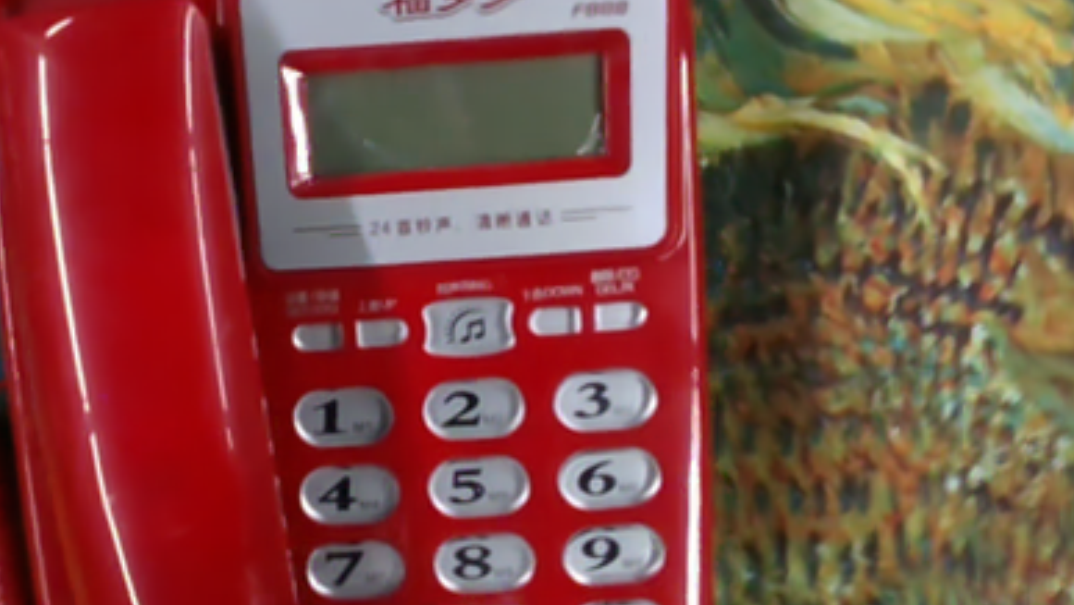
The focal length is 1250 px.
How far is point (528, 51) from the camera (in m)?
0.273
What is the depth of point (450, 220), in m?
0.281
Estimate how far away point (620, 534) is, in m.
0.292
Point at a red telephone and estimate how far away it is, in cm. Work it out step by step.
Position in the image: (337, 123)
Edge pixels: (1, 314), (700, 289)
Apparent size = sqrt((700 - 1)^2 + (314 - 289)^2) = 699 px
Physical size: about 15.8 cm
Distance = focal length * physical size / apparent size = 1250 * 15.8 / 699 = 28.3 cm
